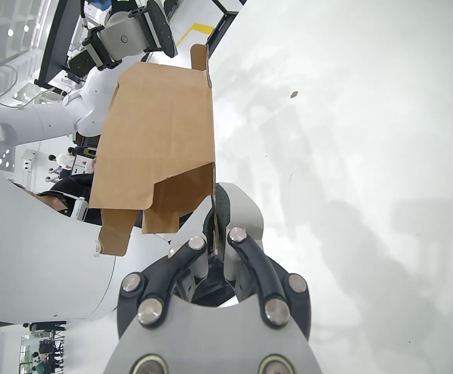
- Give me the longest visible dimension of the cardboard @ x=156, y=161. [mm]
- ~155 millimetres
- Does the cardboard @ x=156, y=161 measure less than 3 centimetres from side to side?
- No
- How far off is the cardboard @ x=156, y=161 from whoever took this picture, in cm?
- ~11.0 centimetres
